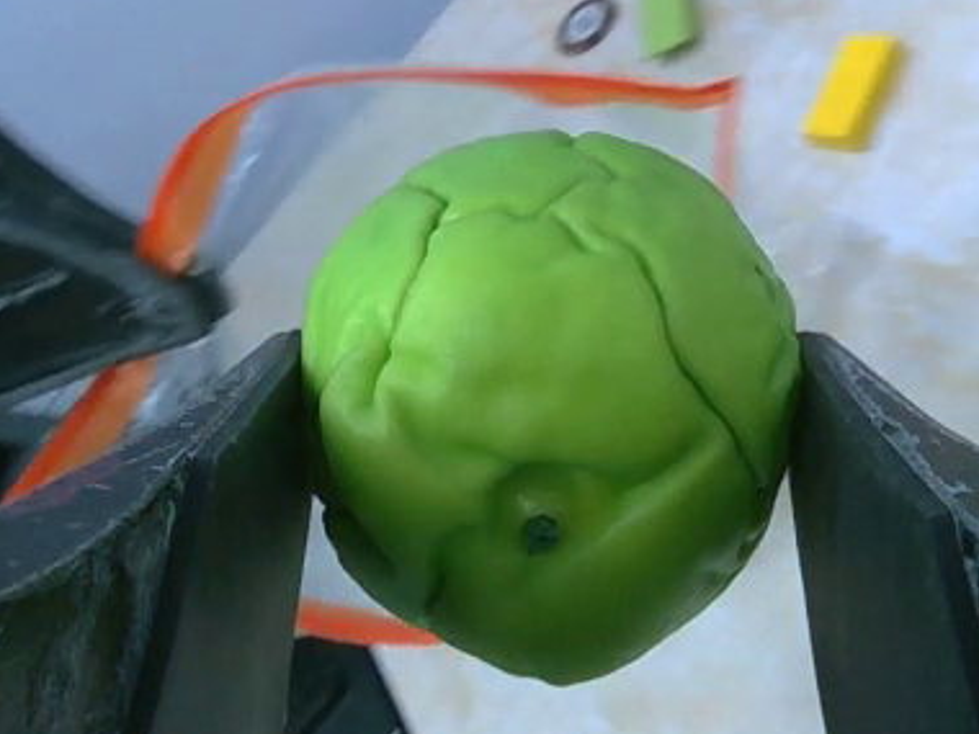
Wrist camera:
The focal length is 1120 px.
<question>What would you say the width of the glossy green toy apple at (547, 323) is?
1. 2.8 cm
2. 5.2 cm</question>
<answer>2</answer>
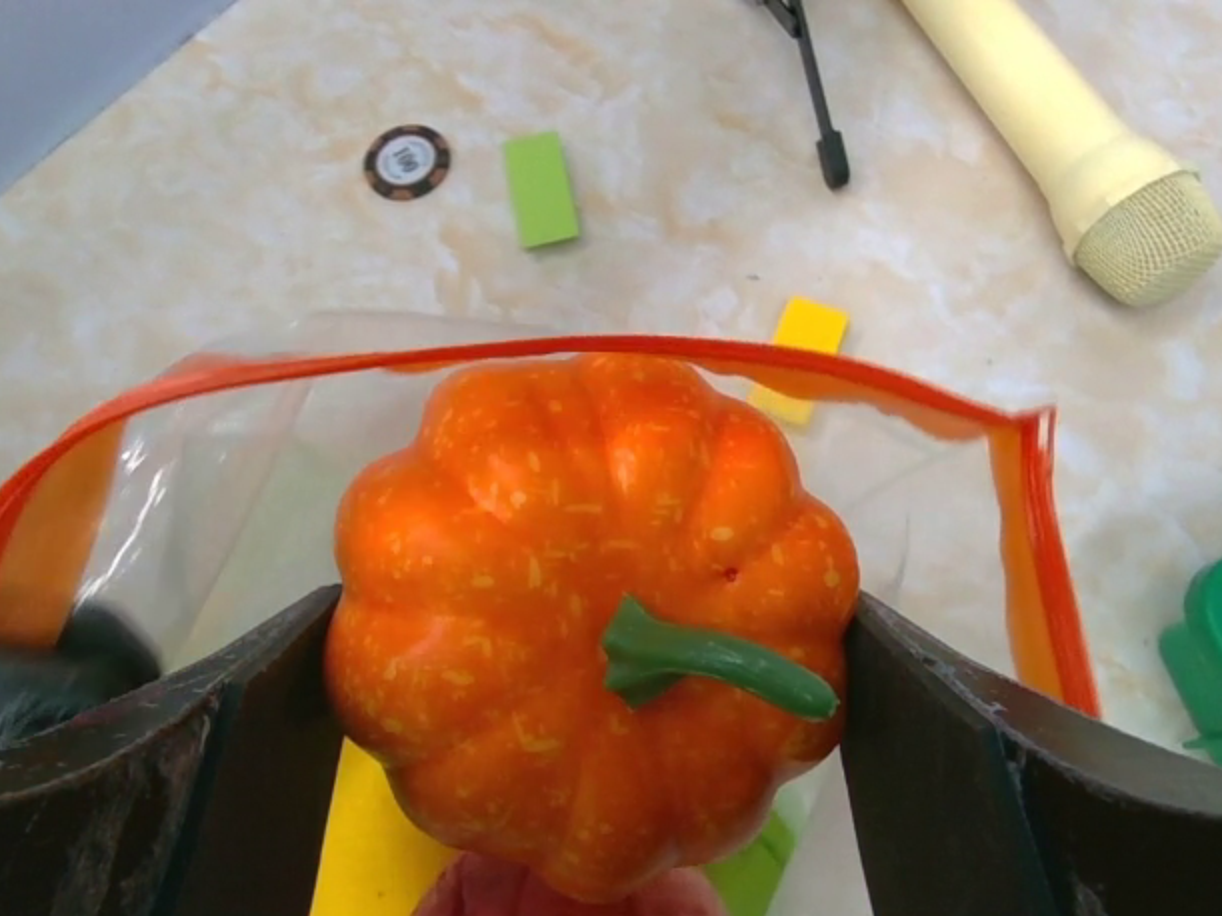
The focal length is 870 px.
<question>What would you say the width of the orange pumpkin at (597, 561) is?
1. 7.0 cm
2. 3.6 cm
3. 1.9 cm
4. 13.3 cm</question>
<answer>1</answer>
